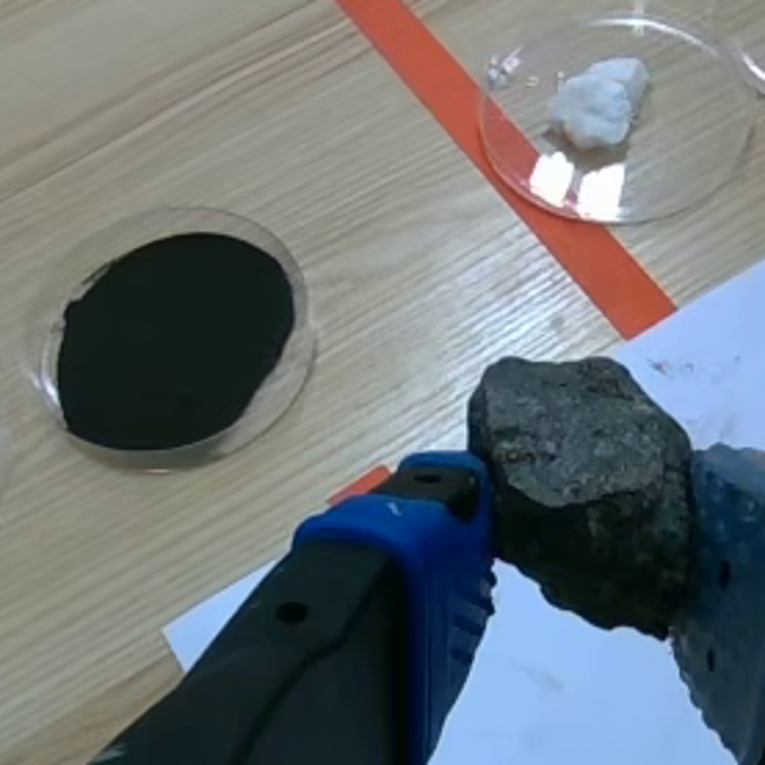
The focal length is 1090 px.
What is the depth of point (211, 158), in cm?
36.4
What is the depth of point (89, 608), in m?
0.298
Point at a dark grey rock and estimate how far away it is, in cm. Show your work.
Pixel: (631, 515)
Edges: (495, 498), (691, 498)
Span in pixels = 691 − 495 = 196 px
True span ≈ 2.4 cm
Distance = focal length × true span / span in pixels = 1090 × 2.4 / 196 = 13.3 cm
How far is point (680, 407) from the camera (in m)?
0.315
